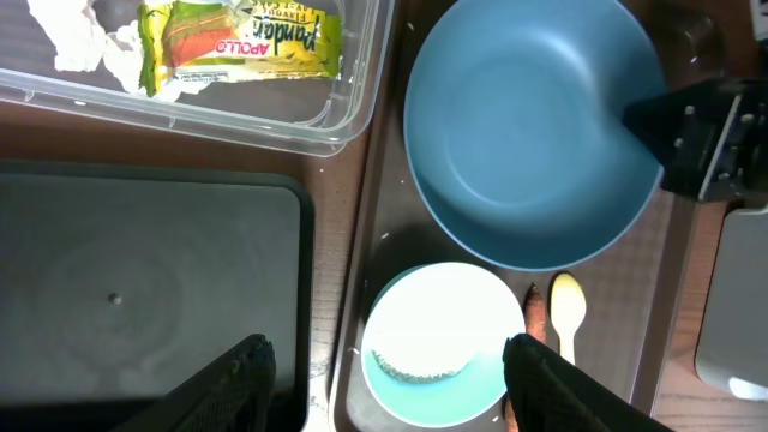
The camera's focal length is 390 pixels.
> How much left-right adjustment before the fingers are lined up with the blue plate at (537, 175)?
right: 12.3 cm
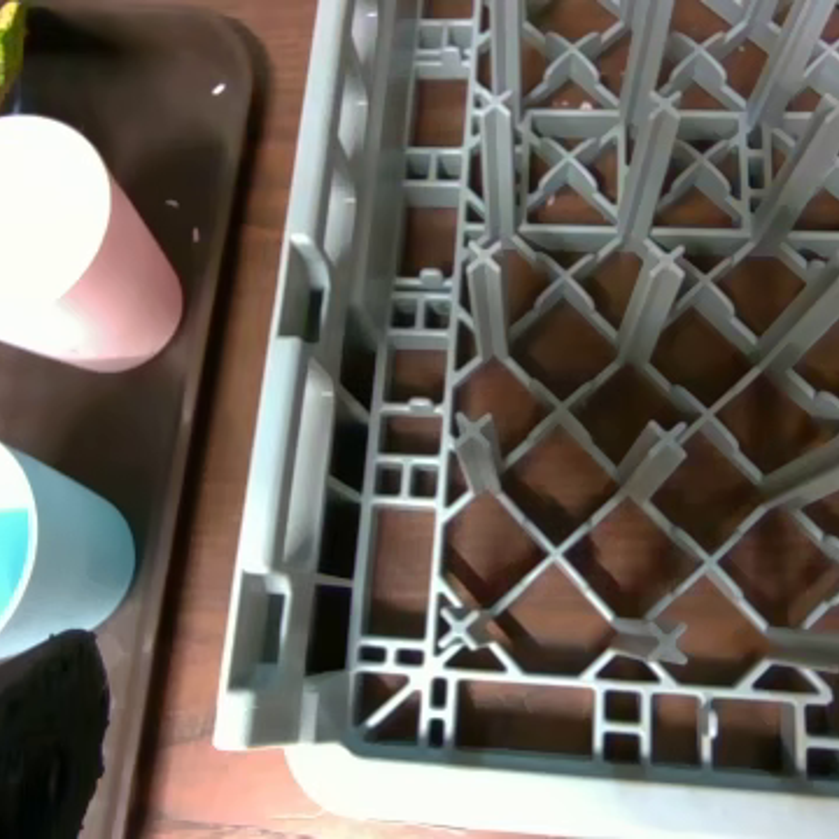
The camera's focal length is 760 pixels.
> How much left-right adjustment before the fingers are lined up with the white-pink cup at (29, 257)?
left: 15.5 cm
